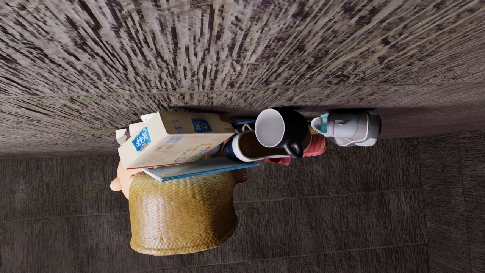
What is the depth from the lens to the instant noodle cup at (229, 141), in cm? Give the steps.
Opposite edges: (246, 123), (230, 159)
Physical span across the line of sight ≈ 12.2 cm
Apparent span = √((246 - 230)² + (159 - 123)²) = 39 px
Focal length ≈ 350 px
Depth = focal length · physical span / apparent span = 350 · 12.2 / 39 = 109.5 cm
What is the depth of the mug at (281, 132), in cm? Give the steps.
Opposite edges: (254, 131), (308, 131)
Physical span across the line of sight ≈ 11.9 cm
Apparent span = 308 - 254 = 54 px
Depth = focal length · physical span / apparent span = 350 · 11.9 / 54 = 77.1 cm
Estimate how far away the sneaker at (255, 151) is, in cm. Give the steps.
Opposite edges: (223, 146), (310, 143)
Physical span across the line of sight ≈ 24.3 cm
Apparent span = √((310 - 223)² + (146 - 143)²) = 87 px
Depth = focal length · physical span / apparent span = 350 · 24.3 / 87 = 97.8 cm
